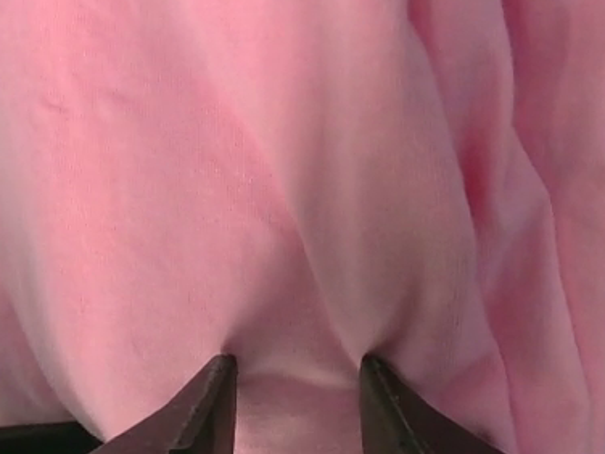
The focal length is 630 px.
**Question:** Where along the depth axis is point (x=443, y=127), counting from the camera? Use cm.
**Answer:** 12.0 cm.

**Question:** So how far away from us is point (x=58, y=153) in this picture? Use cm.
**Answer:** 16.9 cm.

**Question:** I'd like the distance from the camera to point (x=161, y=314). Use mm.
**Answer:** 165 mm.

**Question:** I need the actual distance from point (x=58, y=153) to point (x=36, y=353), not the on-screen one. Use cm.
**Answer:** 6.1 cm.

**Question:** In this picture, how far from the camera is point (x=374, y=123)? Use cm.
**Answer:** 12.5 cm.

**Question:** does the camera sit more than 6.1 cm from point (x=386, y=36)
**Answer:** Yes.

